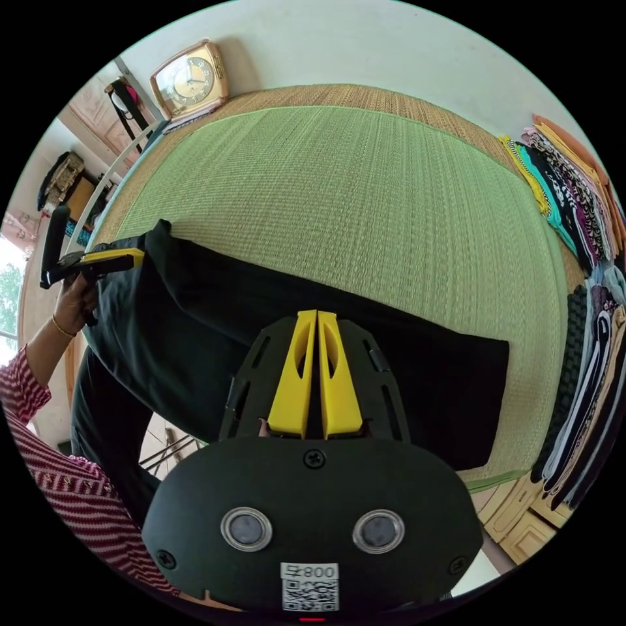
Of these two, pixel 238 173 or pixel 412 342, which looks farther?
pixel 238 173

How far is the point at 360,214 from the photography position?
311 millimetres

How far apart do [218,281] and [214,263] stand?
1.78 inches

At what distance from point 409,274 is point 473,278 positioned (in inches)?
5.54

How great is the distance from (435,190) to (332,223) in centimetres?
26.4

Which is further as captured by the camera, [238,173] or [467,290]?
[238,173]

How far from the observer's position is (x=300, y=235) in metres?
0.318

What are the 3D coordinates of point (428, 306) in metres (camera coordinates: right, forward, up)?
(0.183, 0.273, 0.020)

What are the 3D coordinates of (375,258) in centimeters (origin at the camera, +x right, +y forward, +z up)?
(9.9, 29.6, 10.1)

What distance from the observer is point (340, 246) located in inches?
12.05

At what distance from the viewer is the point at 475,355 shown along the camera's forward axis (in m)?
0.248

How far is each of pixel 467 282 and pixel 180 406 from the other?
59.5 centimetres

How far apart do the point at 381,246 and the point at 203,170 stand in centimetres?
57.6

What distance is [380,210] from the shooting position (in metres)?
0.309

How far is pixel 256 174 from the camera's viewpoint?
36.0cm

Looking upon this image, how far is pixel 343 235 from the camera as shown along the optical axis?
309mm

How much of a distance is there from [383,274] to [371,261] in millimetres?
29

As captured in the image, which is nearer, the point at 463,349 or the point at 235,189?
the point at 463,349

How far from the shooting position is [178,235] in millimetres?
351

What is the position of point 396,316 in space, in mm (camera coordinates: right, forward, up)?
(126, 276, 2)

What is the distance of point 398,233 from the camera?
299 millimetres
